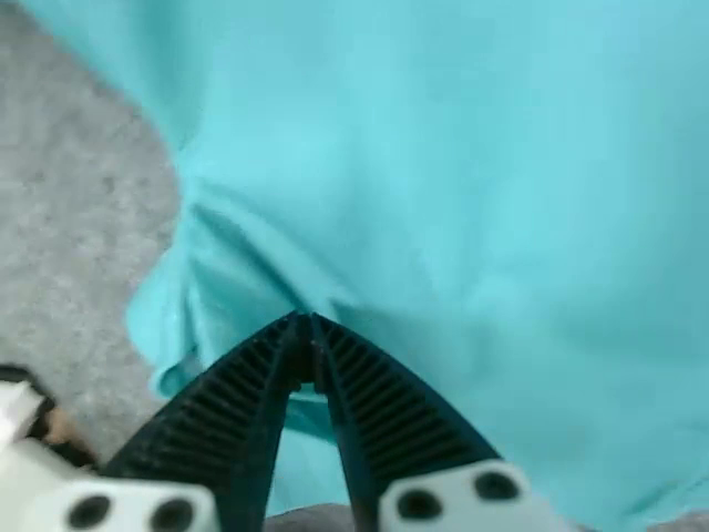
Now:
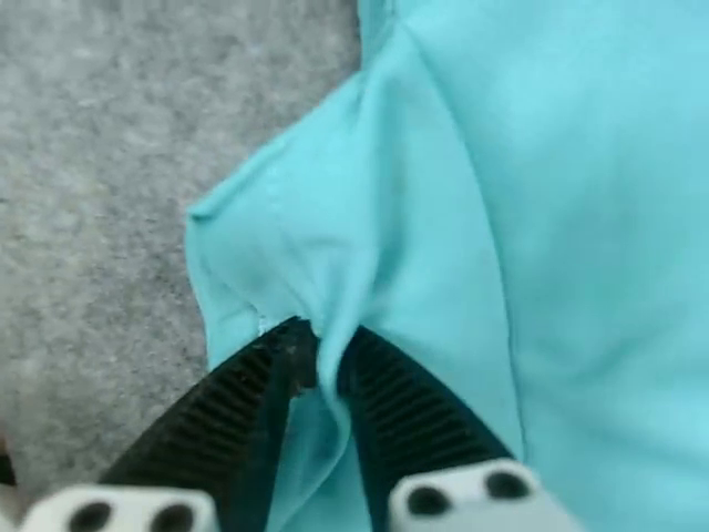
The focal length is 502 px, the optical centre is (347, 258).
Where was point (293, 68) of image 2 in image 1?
[154, 184]
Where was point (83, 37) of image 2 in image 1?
[33, 200]
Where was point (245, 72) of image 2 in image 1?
[128, 195]
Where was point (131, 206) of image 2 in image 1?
[101, 292]
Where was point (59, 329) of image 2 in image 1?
[94, 378]
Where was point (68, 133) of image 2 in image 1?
[49, 257]
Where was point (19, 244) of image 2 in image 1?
[51, 330]
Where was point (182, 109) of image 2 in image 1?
[103, 226]
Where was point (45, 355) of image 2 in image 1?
[94, 396]
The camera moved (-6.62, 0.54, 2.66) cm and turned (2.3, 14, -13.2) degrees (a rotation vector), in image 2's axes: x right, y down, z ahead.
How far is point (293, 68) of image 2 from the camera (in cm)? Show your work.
In image 1: (154, 184)
Lens distortion: small
Corrected for the turn = (154, 184) rotated by (-2.3, -14, 13.2) degrees = (23, 133)
Shift in x = 23 - 293 = -270 px
Pixels from centre = 23 - 347 = -324 px
Depth = (focal length × move right - pixels from centre × move ahead) / shift = (502 × (-6.62) - (-324) × 2.66) / (-270) = (-3323.24 - (-861.84)) / (-270) = -2461.4 / (-270) = 9.1 cm
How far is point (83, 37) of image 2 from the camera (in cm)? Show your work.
In image 1: (33, 200)
Lens distortion: small
Corrected for the turn = (33, 200) rotated by (-2.3, -14, 13.2) degrees = (-142, 110)
Shift in x = -142 - 83 = -225 px
Pixels from centre = -142 - 347 = -489 px
Depth = (focal length × move right - pixels from centre × move ahead) / shift = (502 × (-6.62) - (-489) × 2.66) / (-225) = (-3323.24 - (-1300.74)) / (-225) = -2022.5 / (-225) = 9.0 cm
